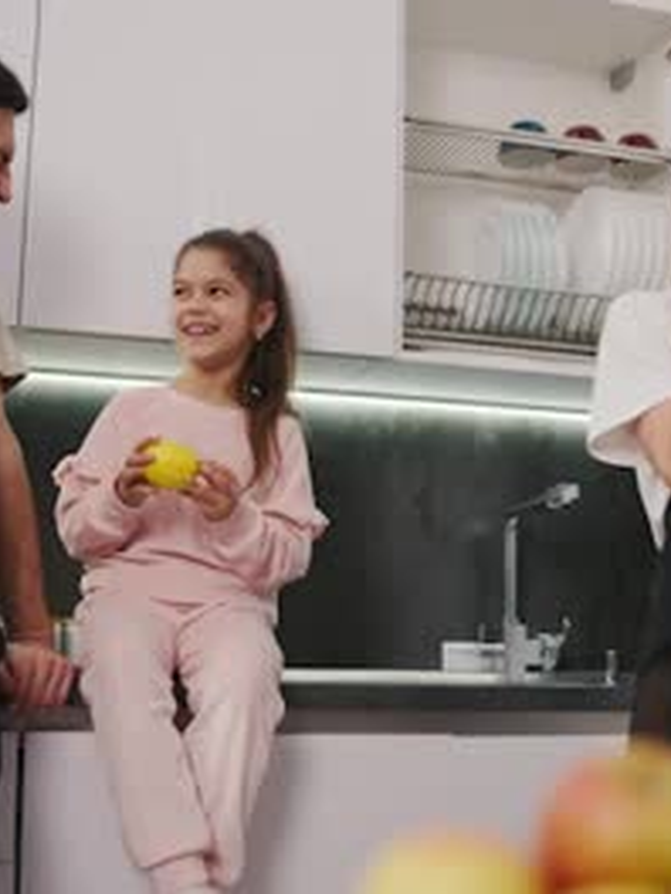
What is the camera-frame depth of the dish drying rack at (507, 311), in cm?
197.1
